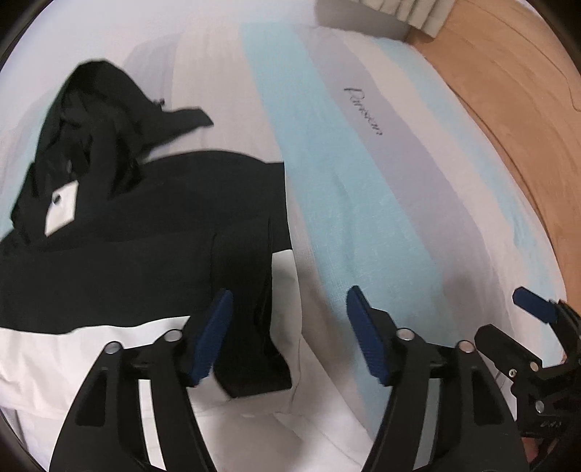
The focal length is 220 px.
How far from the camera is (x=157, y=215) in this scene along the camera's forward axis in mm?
185

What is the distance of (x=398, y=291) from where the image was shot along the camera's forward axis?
0.20 metres

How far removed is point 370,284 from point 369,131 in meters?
0.24

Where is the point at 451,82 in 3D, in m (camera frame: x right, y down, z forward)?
(0.538, -0.517, 0.452)

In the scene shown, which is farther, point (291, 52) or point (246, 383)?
point (291, 52)

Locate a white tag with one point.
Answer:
[64, 209]

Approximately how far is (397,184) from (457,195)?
0.12 meters

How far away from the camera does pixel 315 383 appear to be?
14.2 centimetres

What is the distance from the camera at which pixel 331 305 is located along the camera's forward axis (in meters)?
0.19

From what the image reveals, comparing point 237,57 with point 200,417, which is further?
point 237,57

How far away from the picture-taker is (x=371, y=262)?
0.21 m

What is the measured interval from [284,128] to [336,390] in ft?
0.98

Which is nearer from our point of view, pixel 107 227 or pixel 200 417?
pixel 200 417

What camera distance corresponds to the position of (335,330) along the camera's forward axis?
18.0 centimetres

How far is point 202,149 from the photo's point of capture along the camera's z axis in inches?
9.55

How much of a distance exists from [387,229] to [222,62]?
40.8cm

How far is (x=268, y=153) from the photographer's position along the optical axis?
254 millimetres

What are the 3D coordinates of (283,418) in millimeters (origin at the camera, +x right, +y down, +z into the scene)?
(-4, 134, 128)
